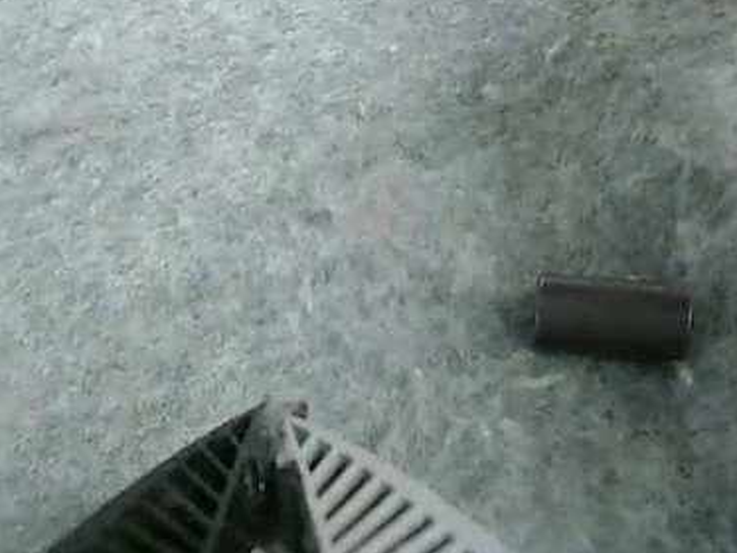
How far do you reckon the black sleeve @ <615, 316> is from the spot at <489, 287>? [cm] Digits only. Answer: 3.6
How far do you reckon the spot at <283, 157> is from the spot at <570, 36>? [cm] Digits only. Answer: 9.8
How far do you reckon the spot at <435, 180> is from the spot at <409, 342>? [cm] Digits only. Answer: 5.5
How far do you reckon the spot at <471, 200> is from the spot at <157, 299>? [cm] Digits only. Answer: 9.3
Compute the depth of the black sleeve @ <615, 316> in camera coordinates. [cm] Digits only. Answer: 20.9
